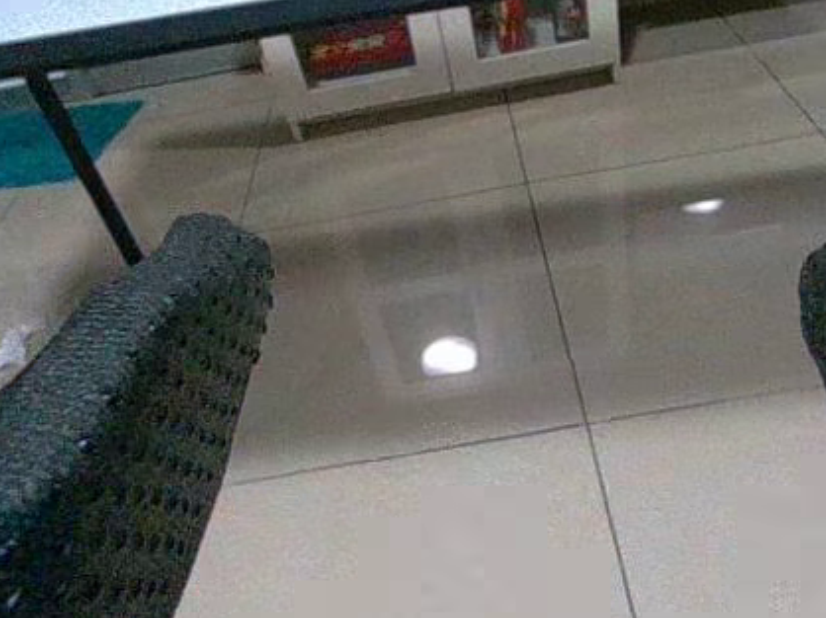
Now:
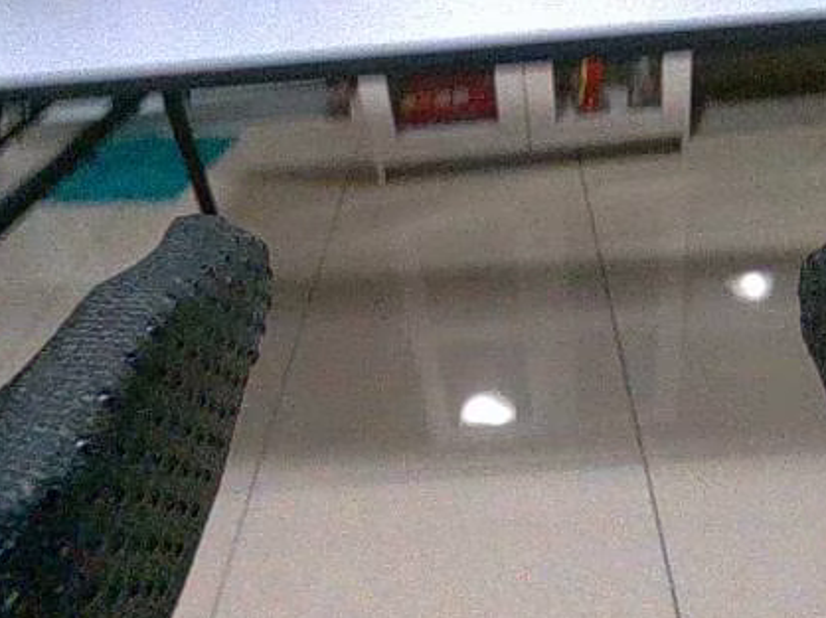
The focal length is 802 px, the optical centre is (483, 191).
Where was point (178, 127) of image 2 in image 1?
[47, 100]
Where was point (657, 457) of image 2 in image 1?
[602, 414]
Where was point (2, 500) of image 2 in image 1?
on the gripper
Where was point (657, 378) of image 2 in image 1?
[598, 328]
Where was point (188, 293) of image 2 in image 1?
on the gripper
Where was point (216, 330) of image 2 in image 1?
on the gripper
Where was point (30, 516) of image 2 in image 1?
on the gripper
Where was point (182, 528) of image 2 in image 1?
on the gripper
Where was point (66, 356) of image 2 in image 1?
on the gripper
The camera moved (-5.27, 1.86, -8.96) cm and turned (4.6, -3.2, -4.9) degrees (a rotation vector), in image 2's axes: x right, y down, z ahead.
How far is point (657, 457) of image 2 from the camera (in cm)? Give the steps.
Match in image 1: (602, 414)
Lens distortion: small
Without the rotation = (602, 414) rotated by (-4.6, 3.2, 4.9) degrees = (629, 499)
Disparity in y = 499 − 457 = 42 px
Pixels from centre = 499 − 191 = 308 px
Depth = (focal length × move down − pixels from centre × move ahead) / disparity = (802 × 1.86 − 308 × (-8.96)) / 42 = (1491.72 − (-2759.68)) / 42 = 4251.4 / 42 = 101.2 cm
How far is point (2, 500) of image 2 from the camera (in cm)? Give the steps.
Match in image 1: it moves with the camera, so can't triangulate
Depth ≈ 5.7 cm
